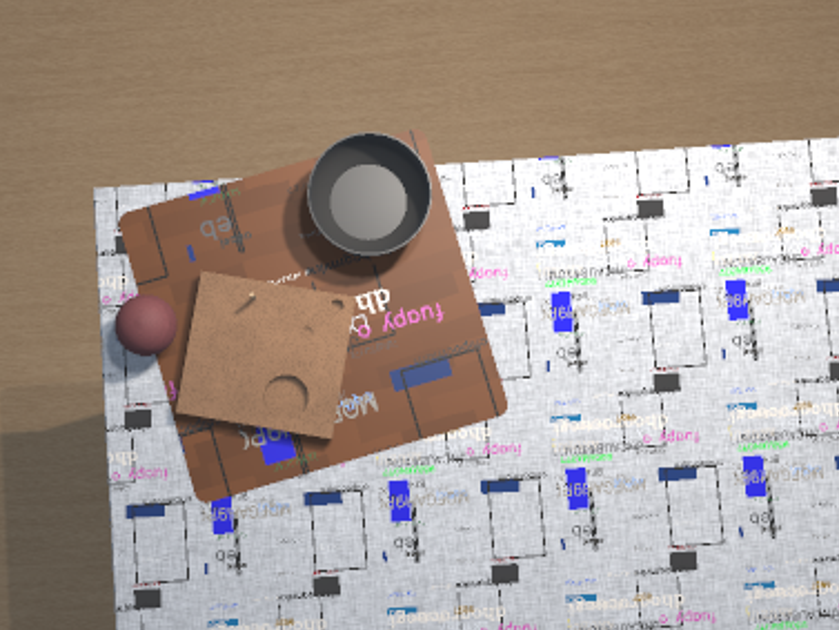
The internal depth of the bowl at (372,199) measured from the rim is 4 cm.
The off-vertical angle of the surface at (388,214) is 89 deg.
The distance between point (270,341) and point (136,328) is 15 cm.
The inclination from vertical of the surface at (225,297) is 90 deg.
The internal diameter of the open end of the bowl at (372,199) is 13 cm.
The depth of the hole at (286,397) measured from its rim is 1 cm.
